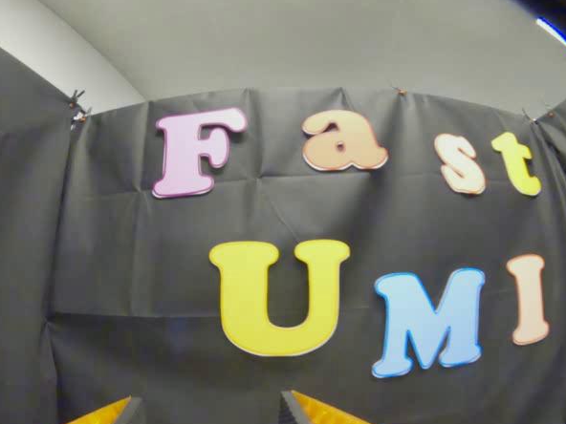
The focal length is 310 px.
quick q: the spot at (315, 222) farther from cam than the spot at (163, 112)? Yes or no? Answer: No
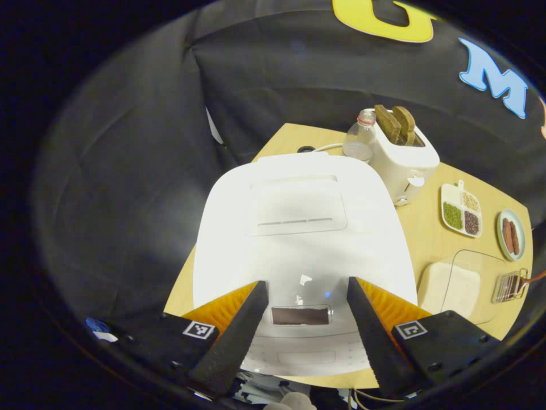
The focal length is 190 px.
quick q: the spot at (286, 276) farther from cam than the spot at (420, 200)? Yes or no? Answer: No
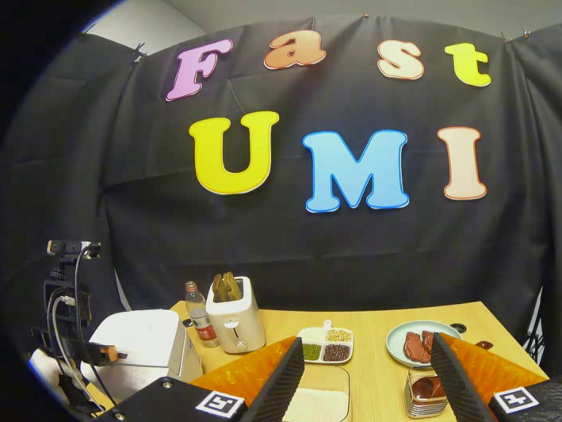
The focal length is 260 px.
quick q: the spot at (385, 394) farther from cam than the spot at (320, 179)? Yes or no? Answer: No
